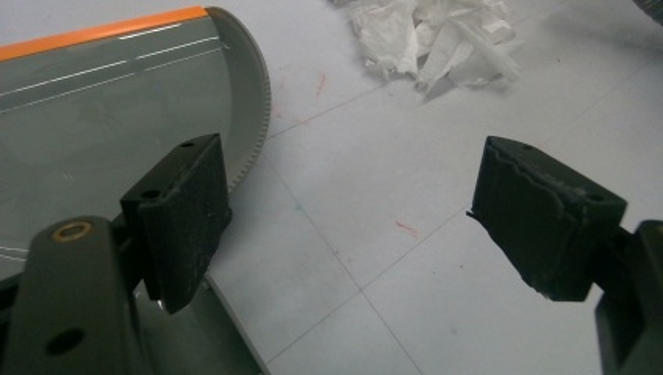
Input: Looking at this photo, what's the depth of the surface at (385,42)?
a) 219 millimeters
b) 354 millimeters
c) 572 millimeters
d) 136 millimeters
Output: a)
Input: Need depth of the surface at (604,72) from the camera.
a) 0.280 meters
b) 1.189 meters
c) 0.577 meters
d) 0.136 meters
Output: a)
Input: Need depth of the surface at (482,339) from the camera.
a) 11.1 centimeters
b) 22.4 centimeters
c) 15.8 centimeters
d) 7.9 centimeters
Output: c)
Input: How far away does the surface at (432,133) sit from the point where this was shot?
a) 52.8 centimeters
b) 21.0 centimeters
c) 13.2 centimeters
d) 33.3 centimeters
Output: b)
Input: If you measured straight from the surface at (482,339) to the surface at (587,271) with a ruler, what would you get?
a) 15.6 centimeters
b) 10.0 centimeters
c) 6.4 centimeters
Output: b)
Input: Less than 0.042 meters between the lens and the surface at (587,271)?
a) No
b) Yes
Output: a)
